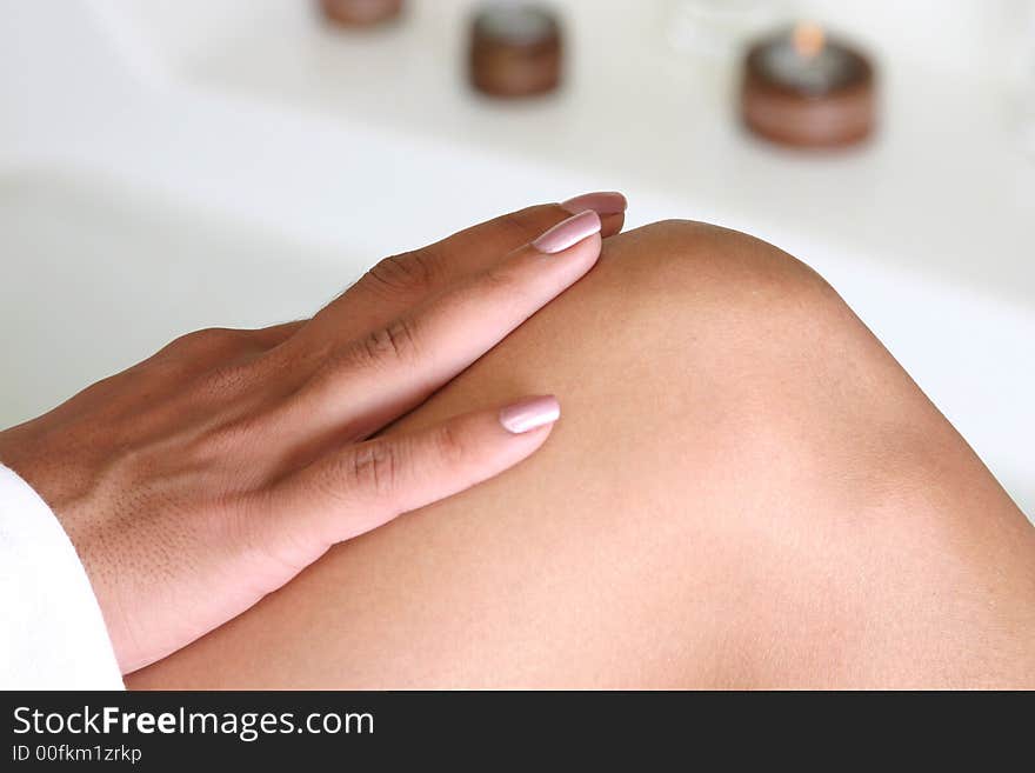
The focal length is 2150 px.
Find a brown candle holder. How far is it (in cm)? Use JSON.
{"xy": [809, 106], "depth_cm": 103.2}
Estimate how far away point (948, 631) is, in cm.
65.7
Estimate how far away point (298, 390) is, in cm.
68.8
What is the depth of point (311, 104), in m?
1.095
